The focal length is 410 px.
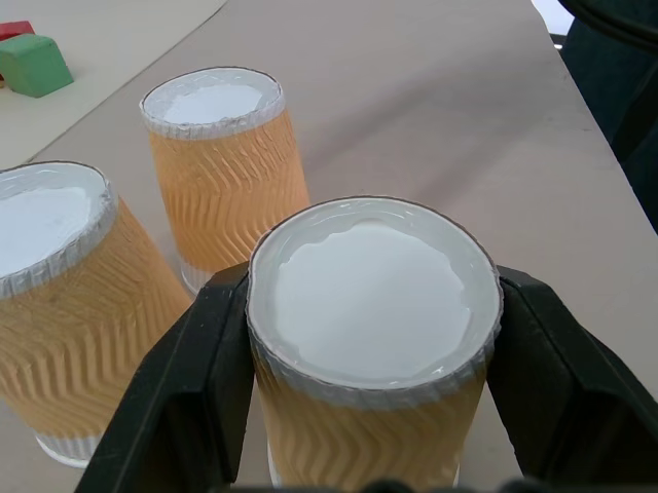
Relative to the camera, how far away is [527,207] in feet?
0.75

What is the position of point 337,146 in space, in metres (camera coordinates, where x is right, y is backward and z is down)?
(0.006, -0.286, -0.071)

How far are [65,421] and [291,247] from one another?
0.10 m

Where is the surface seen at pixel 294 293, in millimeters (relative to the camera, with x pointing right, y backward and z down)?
(-7, -82, 9)

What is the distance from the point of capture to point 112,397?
4.98 inches

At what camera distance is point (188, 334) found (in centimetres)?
6.9

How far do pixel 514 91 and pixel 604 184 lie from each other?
132mm

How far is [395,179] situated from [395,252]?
0.565ft

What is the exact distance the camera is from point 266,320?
0.08m

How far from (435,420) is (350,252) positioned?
37 mm

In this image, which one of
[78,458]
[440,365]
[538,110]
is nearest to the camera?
[440,365]

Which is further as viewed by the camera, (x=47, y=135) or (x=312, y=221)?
(x=47, y=135)

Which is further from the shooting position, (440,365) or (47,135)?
(47,135)

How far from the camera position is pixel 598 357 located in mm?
63

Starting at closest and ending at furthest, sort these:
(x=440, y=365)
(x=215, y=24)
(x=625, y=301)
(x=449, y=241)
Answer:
(x=440, y=365), (x=449, y=241), (x=625, y=301), (x=215, y=24)

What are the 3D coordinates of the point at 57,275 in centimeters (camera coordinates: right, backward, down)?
(-6.7, -10.0, 0.7)

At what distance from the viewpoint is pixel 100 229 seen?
0.11 metres

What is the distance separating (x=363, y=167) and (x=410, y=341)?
0.668 feet

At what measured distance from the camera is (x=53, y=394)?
118mm

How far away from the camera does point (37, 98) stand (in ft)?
1.22

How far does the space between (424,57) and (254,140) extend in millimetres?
312

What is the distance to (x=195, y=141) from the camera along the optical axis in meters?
0.14

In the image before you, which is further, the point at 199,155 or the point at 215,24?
the point at 215,24
